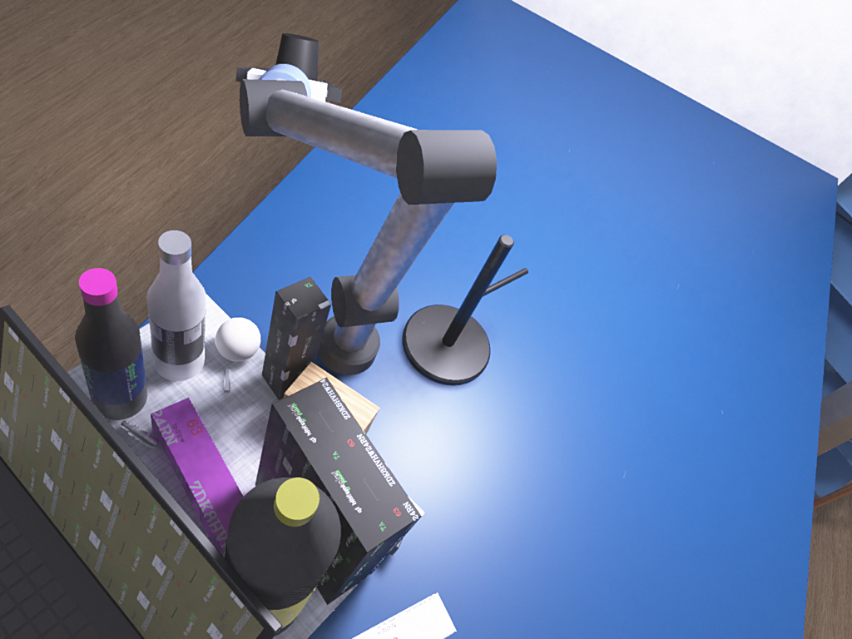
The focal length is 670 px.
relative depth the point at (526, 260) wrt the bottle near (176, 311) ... 15.6 in
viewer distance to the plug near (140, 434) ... 30.0 in
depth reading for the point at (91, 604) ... 26.0 in
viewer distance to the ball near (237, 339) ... 32.2 in
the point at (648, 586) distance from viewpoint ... 33.4 in
